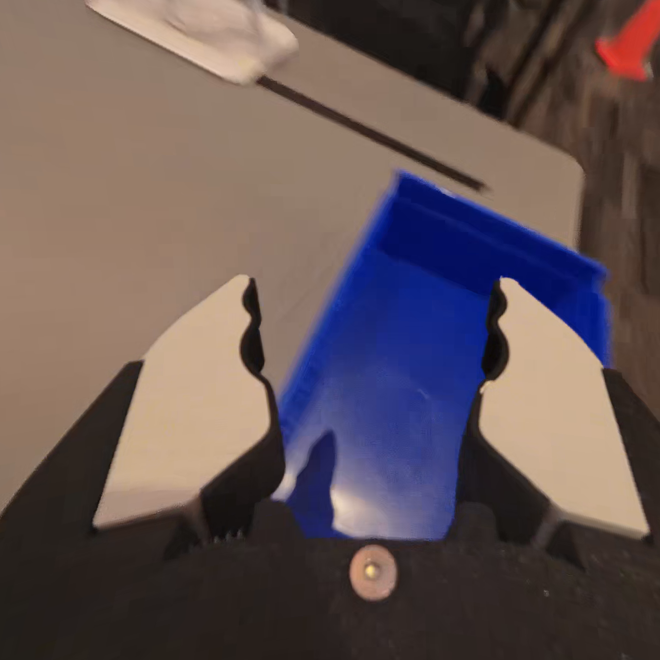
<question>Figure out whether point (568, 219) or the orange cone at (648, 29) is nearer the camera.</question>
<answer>Point (568, 219), by the look of it.</answer>
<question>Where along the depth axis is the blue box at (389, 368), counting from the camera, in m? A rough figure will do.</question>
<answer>0.36 metres or so.</answer>
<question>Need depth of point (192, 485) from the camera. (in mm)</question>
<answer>Roughly 68 millimetres.</answer>
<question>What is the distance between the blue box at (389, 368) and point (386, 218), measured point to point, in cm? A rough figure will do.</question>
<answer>Just about 15 centimetres.</answer>
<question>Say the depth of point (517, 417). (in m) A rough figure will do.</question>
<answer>0.07 metres, roughly.</answer>
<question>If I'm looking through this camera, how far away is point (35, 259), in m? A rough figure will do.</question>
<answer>Approximately 0.36 metres.</answer>
